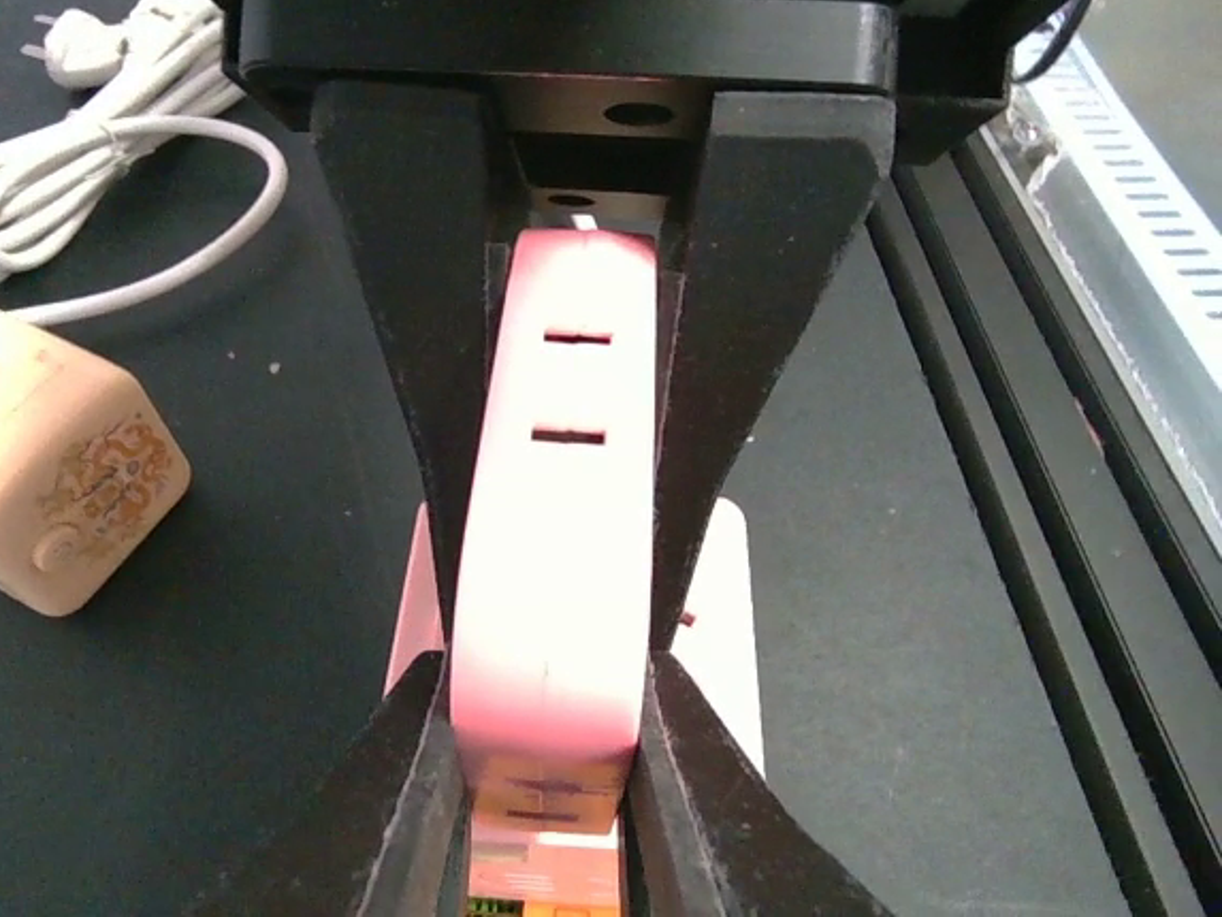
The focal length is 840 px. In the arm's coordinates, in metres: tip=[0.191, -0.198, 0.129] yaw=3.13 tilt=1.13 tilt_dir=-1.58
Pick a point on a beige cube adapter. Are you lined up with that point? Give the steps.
Beige cube adapter: at (15, 448)
Where the gripper would land if lowered straight down: (563, 895)
Offset right in the image ~ -0.131 m
Offset up in the image ~ 0.083 m
Image right, in the arm's axes = (cos(yaw), sin(yaw)) = (cos(3.13), sin(3.13)) = (-1.000, 0.012)
Image up, in the arm's axes = (-sin(yaw), cos(yaw)) = (-0.012, -1.000)
Move = offset right * image right + offset up * image up = -0.131 * (-1.000, 0.012) + 0.083 * (-0.012, -1.000) = (0.130, -0.085) m
Target = tip + move = (0.191, -0.198) + (0.130, -0.085) = (0.321, -0.283) m
Distance to move = sqrt(0.130**2 + (-0.085)**2) = 0.155 m
Lined up (within 0.02 m)? 0.155 >= 0.02, so no
